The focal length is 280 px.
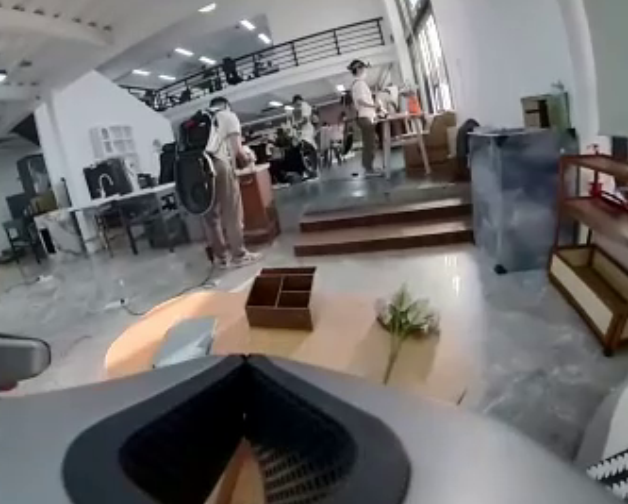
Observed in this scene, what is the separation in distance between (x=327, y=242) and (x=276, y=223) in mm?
796

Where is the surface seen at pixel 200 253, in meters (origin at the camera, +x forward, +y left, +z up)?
(2.786, 1.162, -0.037)

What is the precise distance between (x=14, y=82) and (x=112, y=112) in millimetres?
1663

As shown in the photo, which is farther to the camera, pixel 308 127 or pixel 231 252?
pixel 308 127

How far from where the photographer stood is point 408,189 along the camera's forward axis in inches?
106.97

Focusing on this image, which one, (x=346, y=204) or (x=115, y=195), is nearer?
(x=346, y=204)

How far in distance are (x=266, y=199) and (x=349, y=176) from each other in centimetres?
161.3

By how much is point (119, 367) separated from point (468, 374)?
0.85 meters

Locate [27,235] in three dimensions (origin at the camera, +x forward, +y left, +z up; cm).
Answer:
(321.6, 467.4, 13.6)

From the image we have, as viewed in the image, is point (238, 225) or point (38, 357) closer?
point (38, 357)

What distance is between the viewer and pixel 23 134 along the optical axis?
3033mm

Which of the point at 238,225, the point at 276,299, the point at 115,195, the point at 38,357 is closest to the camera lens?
the point at 38,357

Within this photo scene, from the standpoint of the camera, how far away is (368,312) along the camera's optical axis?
0.81 meters

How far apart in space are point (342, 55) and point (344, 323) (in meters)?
4.74

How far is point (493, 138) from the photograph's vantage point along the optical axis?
140.5 centimetres

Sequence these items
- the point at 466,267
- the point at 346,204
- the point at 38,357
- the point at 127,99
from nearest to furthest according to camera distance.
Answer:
the point at 38,357 < the point at 466,267 < the point at 346,204 < the point at 127,99

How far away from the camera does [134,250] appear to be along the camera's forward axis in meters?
3.11

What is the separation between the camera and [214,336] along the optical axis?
0.78 m

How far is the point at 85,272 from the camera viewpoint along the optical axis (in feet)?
8.77

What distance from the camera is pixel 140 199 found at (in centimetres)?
296.9

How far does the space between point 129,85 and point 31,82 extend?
1.69 meters

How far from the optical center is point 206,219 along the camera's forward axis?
199.8cm

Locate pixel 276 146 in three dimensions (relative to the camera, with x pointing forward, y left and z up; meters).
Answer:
(4.113, 0.538, 1.608)
